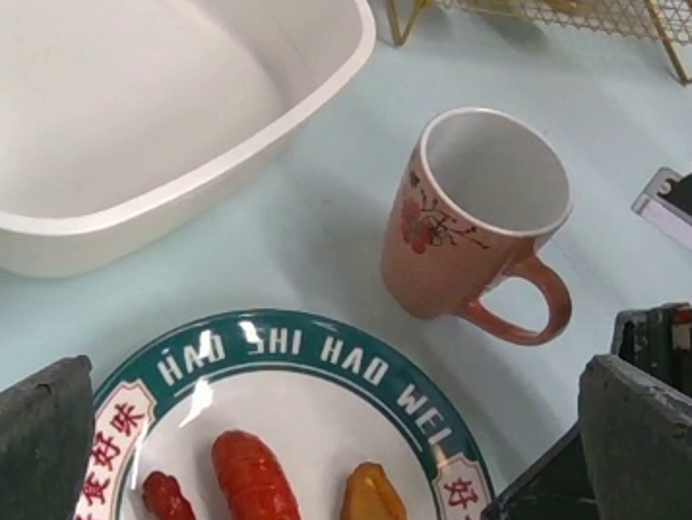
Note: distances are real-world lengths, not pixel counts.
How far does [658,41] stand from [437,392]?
438 mm

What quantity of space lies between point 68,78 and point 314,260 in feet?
0.606

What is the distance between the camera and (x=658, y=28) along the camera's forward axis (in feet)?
2.310

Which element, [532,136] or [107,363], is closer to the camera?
[107,363]

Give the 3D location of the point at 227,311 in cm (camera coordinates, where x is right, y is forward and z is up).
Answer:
(-6.3, 44.2, -2.7)

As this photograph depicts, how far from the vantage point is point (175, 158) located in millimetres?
485

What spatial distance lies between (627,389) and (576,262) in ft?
1.395

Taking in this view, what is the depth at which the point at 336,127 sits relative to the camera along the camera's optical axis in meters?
0.540

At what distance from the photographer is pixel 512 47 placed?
642mm

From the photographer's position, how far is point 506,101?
1.980 ft

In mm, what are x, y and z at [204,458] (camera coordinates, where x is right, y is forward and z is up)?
(-67, 391, -93)

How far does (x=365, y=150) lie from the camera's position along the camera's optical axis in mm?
537

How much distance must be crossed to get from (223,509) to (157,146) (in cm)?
21.6

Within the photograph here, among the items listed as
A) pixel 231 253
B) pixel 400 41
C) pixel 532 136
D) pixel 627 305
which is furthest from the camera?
pixel 400 41

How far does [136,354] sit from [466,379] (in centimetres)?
18.1

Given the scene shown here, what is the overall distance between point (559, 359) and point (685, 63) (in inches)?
13.71

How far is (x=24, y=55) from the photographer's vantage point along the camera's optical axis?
0.497 metres

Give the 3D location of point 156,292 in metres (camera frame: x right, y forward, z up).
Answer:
(-0.099, 0.435, -0.017)

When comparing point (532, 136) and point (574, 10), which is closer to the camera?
point (532, 136)

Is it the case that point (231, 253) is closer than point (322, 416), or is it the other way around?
point (322, 416)

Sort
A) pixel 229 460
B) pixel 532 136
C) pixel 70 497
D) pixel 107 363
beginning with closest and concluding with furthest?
pixel 70 497
pixel 229 460
pixel 107 363
pixel 532 136

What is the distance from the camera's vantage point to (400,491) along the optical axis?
0.405 m

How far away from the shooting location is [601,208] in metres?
0.571
